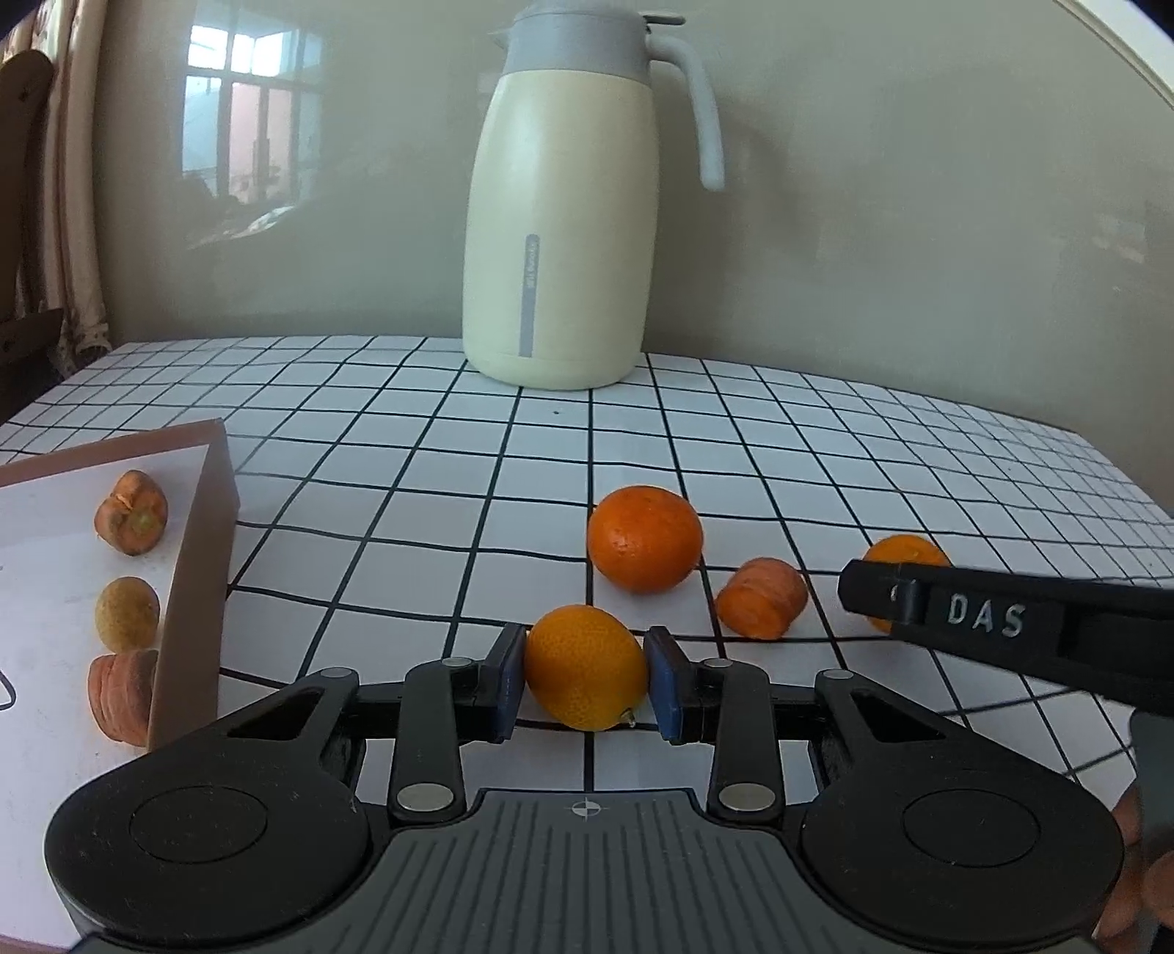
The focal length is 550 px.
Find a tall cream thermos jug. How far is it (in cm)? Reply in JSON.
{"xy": [560, 233], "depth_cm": 30.2}
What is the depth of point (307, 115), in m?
0.355
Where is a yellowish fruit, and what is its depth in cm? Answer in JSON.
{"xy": [585, 664], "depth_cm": 12.9}
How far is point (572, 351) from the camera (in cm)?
34.3
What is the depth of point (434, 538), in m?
0.223
